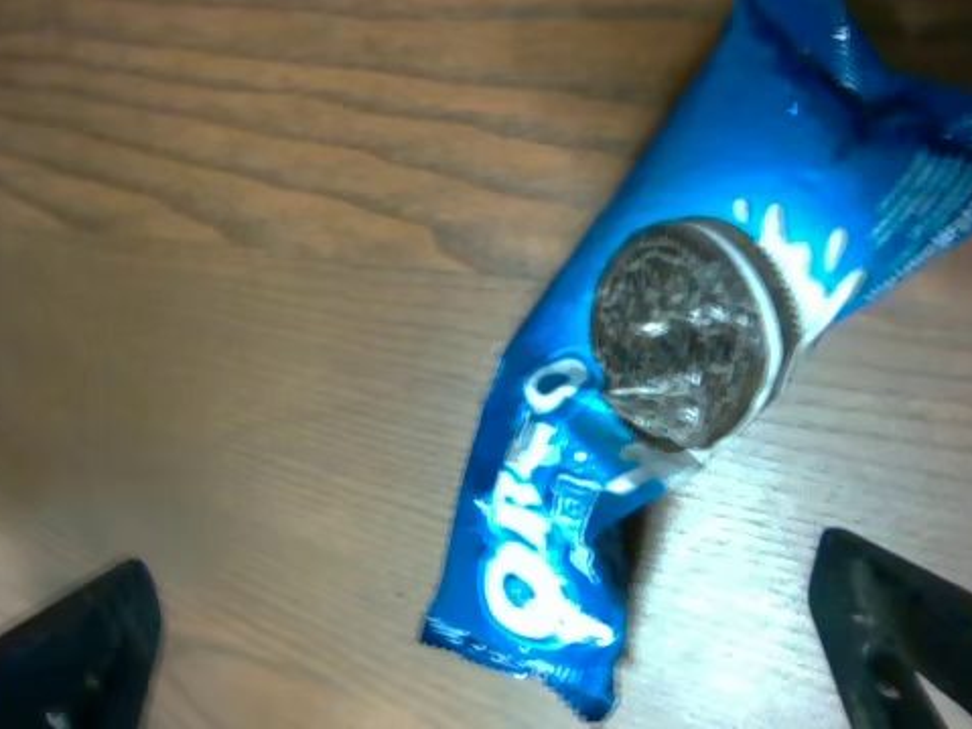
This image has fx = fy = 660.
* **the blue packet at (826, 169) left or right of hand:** right
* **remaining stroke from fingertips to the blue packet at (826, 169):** 4 centimetres
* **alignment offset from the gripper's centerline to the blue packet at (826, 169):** right by 6 centimetres; up by 5 centimetres
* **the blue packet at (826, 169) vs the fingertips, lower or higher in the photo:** higher
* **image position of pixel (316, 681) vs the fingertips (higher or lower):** lower
